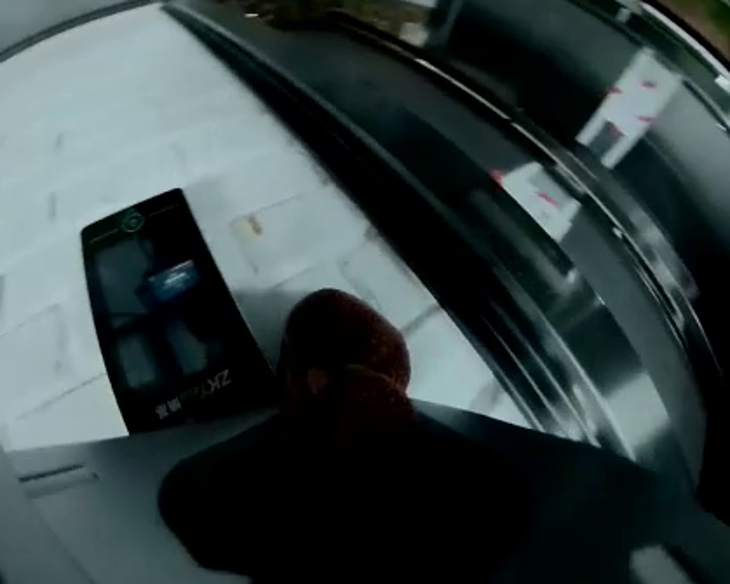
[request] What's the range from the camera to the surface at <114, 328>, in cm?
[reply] ~10 cm
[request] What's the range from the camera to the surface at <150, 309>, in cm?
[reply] ~11 cm
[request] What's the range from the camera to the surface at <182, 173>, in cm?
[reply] ~18 cm
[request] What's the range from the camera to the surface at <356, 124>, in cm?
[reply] ~18 cm
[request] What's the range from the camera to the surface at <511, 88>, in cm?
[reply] ~133 cm
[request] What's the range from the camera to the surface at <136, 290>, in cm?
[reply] ~11 cm
